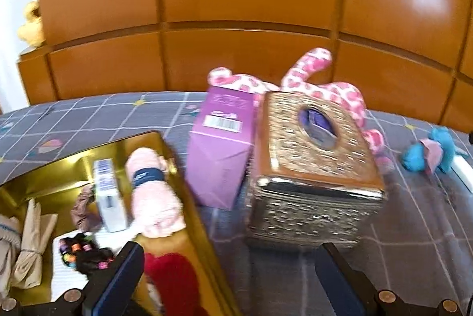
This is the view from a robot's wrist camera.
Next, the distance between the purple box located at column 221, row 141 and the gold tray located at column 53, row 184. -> Approximately 26 centimeters.
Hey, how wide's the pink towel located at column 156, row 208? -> 4 centimeters wide.
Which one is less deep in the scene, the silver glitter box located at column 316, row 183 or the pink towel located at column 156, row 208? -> The silver glitter box is nearer the lens.
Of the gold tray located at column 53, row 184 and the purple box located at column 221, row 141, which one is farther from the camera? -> My answer is the gold tray.
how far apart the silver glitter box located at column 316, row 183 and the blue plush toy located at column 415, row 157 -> ~31 centimeters
